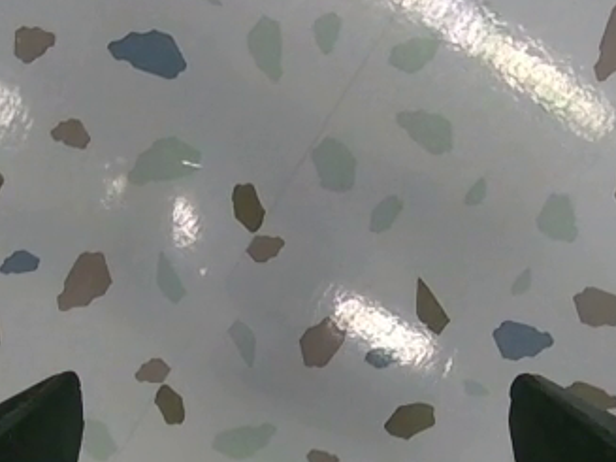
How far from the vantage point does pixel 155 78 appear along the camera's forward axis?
0.652ft

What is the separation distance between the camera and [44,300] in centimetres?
21.3

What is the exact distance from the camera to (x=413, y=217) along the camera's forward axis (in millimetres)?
212

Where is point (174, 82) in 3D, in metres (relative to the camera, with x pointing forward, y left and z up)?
(0.199, 0.035, 0.039)

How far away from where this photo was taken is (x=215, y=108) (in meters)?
0.20

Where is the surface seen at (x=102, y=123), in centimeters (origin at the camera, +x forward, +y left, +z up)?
(20.1, 5.5, 2.8)

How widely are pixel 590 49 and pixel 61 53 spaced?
13.9cm

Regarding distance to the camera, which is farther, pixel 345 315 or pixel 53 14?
pixel 345 315

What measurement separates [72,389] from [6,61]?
0.10 metres

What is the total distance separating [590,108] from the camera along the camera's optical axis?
0.21m

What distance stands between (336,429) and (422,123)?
97 millimetres

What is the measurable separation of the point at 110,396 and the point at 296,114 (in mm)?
102

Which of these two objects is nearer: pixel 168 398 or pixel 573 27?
pixel 573 27

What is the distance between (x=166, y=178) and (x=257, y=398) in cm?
7.2

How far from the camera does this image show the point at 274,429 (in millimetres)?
228

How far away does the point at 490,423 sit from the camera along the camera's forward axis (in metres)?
0.23

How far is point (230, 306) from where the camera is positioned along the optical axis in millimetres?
217

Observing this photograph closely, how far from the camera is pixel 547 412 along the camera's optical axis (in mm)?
126

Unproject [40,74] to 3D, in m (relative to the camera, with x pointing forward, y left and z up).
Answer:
(0.197, 0.070, 0.040)

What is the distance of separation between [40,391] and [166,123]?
94mm
